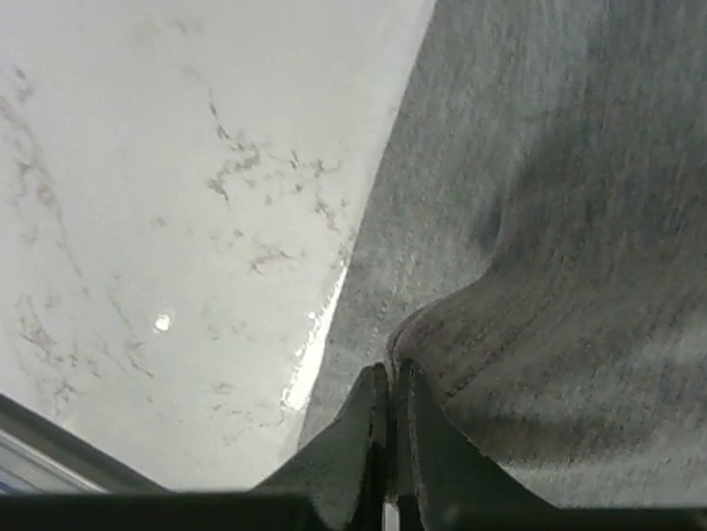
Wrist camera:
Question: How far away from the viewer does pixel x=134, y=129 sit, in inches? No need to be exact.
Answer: 8 inches.

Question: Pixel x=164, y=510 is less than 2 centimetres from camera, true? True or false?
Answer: False.

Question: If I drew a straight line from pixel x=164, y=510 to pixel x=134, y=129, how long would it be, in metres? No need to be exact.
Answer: 0.19 metres.

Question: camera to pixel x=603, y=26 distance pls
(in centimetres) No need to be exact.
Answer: 13 centimetres.

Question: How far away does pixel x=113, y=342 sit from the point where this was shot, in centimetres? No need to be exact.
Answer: 27 centimetres.

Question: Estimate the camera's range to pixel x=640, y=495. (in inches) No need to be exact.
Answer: 8 inches.

